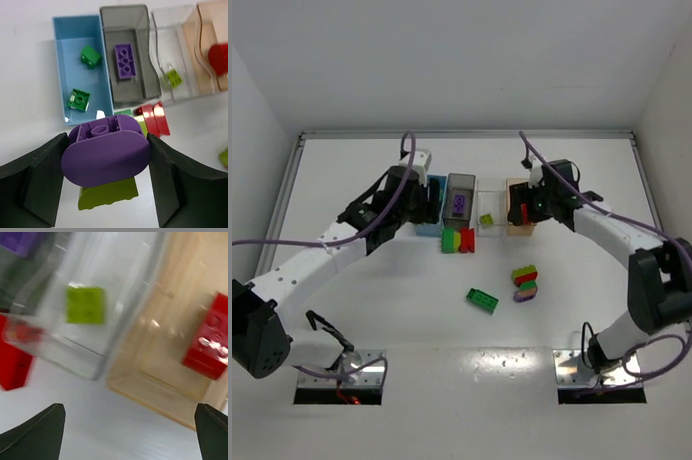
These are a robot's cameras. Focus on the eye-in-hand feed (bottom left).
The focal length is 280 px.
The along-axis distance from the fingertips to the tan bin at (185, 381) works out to 73 millimetres.
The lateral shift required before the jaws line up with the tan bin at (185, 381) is 49 millimetres to the right.
